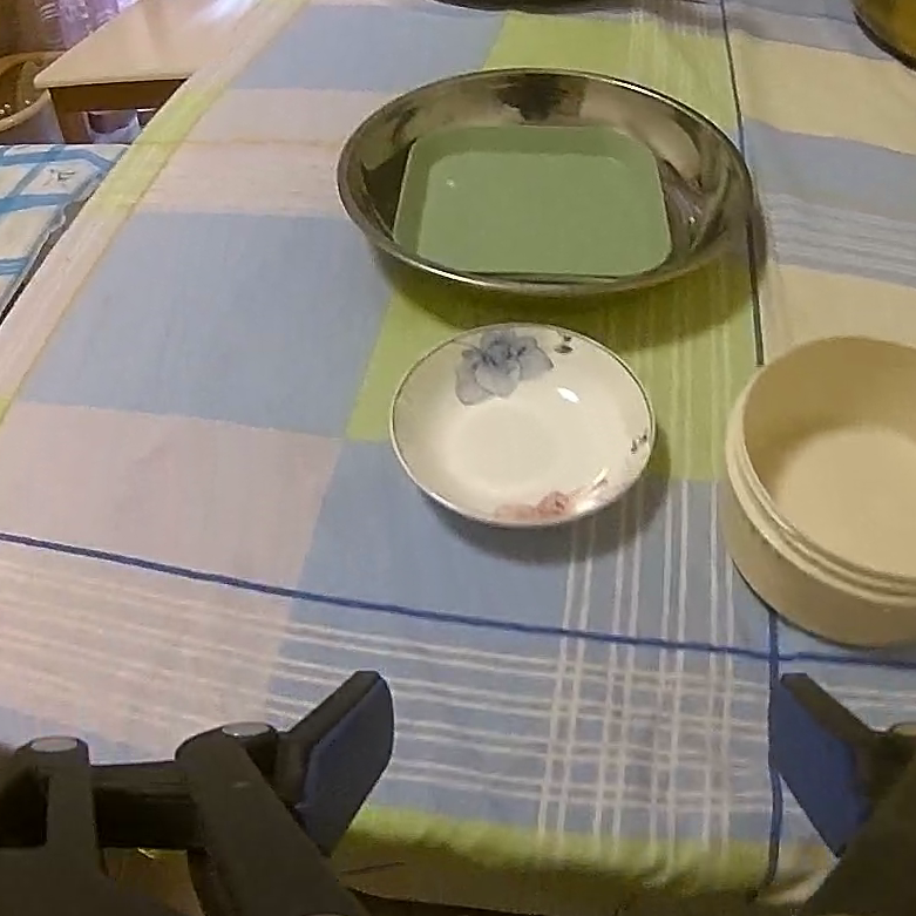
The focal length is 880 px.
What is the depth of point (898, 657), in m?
0.30
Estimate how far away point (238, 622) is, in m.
0.30
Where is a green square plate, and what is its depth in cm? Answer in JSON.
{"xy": [537, 209], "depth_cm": 44.4}
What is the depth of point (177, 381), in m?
0.36
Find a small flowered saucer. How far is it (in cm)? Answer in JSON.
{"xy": [523, 438], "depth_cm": 35.3}
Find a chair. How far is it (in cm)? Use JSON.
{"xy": [155, 40], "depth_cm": 130.8}
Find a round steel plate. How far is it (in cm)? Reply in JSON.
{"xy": [371, 144], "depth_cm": 43.6}
